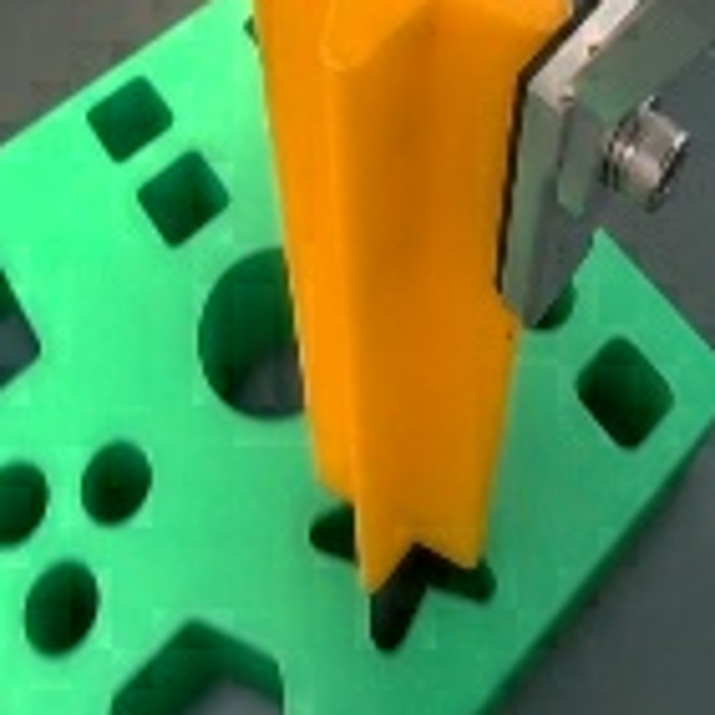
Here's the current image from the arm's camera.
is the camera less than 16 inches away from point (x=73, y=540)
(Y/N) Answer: Y.
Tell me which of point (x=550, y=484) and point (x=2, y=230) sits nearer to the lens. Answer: Point (x=550, y=484) is closer.
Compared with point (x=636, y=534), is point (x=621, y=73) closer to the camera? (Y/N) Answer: Y.
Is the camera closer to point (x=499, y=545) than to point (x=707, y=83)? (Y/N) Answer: Y.
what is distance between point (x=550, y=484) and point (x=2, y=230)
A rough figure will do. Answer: Close to 8 inches.
